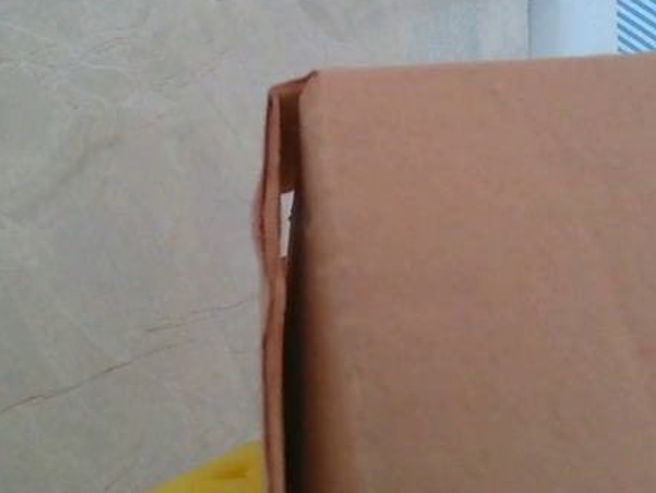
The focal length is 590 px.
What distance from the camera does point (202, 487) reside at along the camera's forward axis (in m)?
0.074

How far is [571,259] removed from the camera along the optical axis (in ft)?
0.186

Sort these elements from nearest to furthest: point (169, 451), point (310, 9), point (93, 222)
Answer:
point (93, 222)
point (169, 451)
point (310, 9)

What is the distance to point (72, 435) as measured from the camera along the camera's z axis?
14.7 cm

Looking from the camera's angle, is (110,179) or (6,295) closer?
(6,295)

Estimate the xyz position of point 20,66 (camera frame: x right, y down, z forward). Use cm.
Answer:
(-7.4, -4.3, 13.7)

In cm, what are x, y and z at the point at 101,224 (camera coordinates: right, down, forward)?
(-6.2, -0.6, 15.6)

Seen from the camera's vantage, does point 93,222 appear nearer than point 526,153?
No

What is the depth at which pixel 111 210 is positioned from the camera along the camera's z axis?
0.522 ft

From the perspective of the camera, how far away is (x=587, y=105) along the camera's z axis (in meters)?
0.065

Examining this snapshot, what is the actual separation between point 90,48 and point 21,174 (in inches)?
1.63

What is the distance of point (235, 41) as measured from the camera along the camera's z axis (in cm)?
20.8

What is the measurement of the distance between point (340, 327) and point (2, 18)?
0.418ft

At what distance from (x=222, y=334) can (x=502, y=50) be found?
0.424 metres

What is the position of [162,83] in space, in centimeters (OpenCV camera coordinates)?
(-5.1, -5.0, 17.7)

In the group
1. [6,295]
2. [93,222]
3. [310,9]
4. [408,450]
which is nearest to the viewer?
[408,450]

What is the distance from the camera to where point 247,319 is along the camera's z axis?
0.691 ft

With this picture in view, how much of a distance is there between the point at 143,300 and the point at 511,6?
19.71 inches

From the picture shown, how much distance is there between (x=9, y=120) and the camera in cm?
13.4

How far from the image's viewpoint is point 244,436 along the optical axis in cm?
20.8

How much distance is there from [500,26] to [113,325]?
0.466m

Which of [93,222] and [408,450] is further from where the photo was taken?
[93,222]

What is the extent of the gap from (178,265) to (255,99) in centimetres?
7.3
